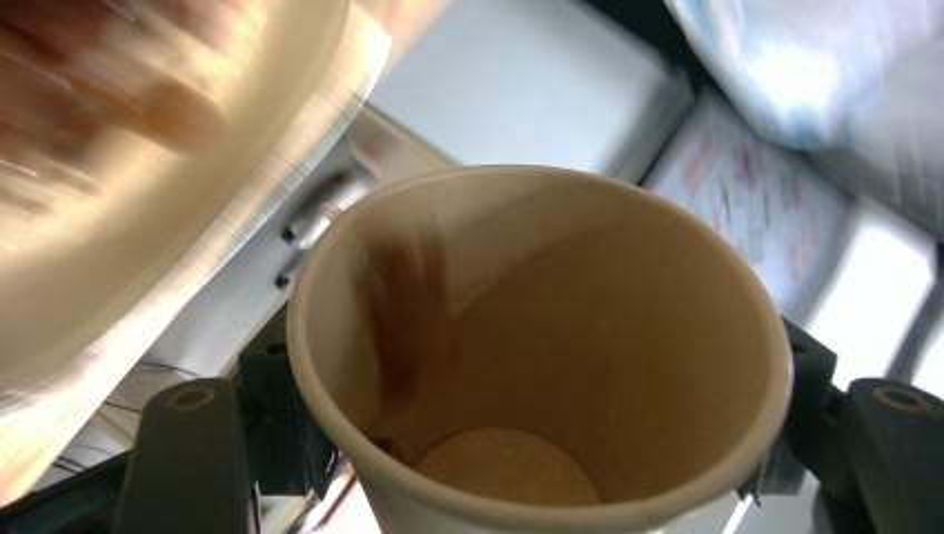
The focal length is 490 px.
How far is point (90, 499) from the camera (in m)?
0.061
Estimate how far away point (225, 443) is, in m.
0.058
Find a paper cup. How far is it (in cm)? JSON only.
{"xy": [591, 323], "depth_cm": 12.7}
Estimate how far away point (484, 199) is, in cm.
10.8
